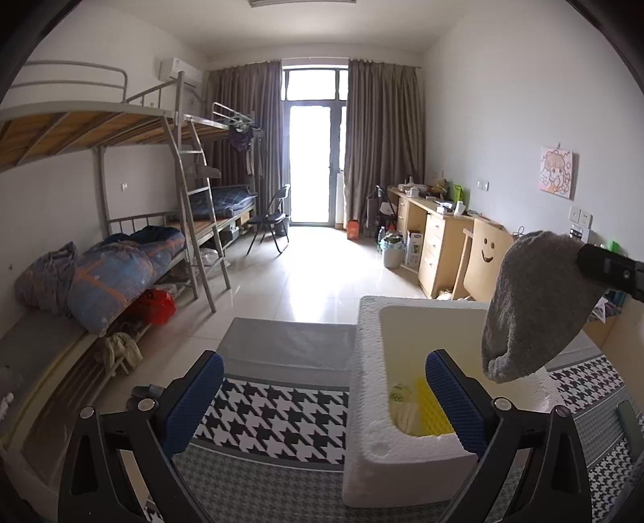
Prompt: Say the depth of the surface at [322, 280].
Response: Looks like 89.0 inches.

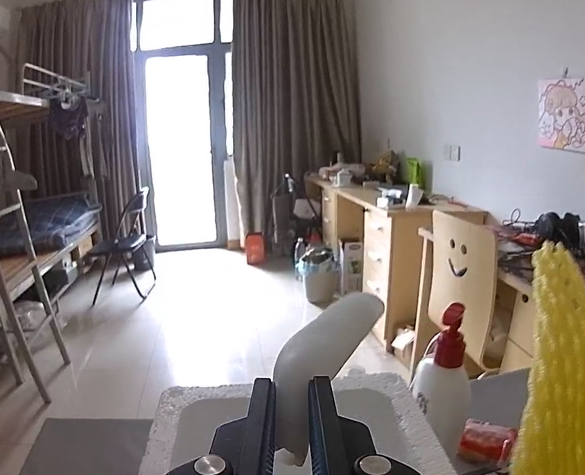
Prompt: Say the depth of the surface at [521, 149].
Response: Looks like 60.9 inches.

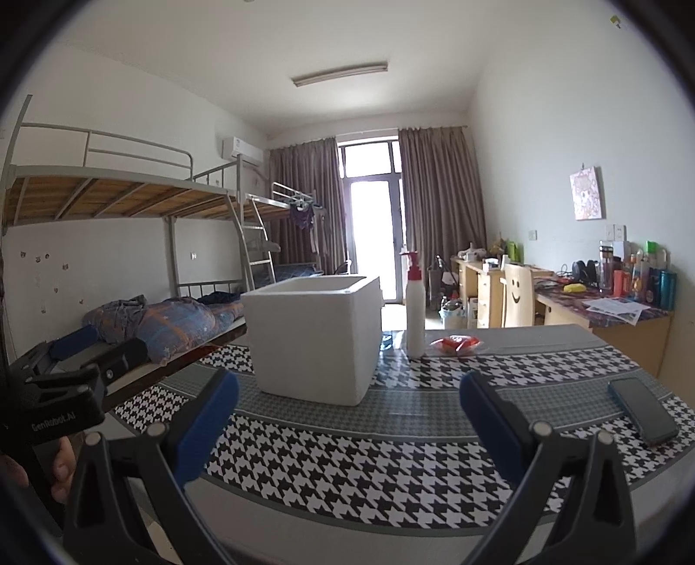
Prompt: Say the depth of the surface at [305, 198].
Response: Looks like 132.8 inches.

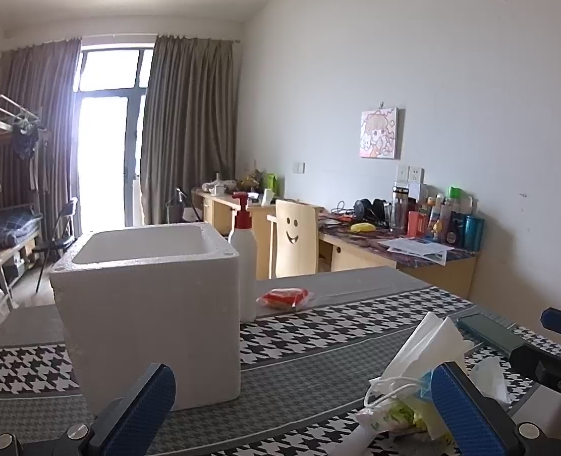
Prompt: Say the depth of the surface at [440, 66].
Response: Looks like 49.6 inches.

